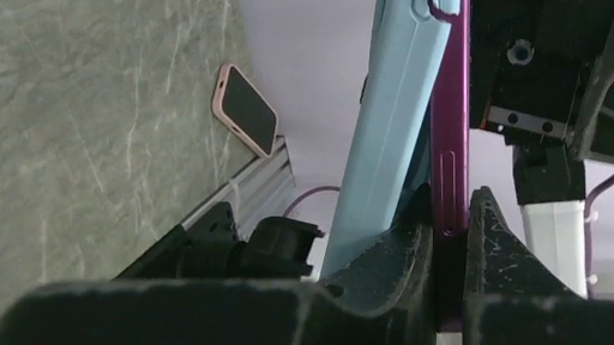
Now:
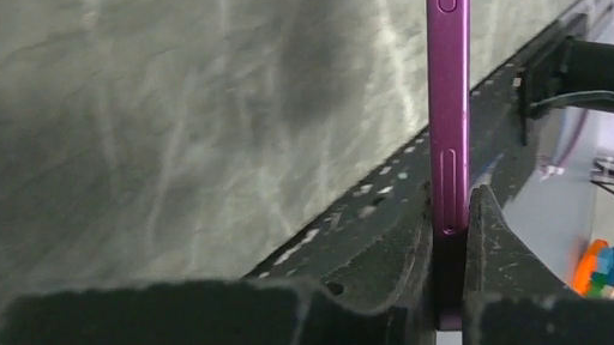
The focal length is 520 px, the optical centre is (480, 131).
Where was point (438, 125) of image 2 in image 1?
moved
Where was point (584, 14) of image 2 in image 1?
[224, 202]
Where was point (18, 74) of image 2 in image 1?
out of view
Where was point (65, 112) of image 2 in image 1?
out of view
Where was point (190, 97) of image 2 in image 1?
out of view
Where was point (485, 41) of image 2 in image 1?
hidden
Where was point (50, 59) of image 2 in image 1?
out of view
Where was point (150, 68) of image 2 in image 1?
out of view
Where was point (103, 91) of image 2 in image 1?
out of view
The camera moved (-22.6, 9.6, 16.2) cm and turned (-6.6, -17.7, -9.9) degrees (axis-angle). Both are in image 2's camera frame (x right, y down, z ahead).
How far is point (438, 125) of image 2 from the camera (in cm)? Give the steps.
Match in image 1: it moved, so can't triangulate
Depth ≈ 10.2 cm
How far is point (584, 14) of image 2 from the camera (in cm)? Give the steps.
Match in image 1: (224, 202)
Lens distortion: small
Without the rotation = (224, 202) rotated by (6.6, 17.7, 9.9) degrees = (400, 110)
Shift in x = 400 - 584 = -184 px
Pixels from centre = 400 - 480 = -80 px
Depth = (focal length * move right - pixels from centre * move ahead) / shift = (520 * (-22.6) - (-80) * 16.2) / (-184) = (-11752 - (-1296)) / (-184) = -10456 / (-184) = 56.8 cm
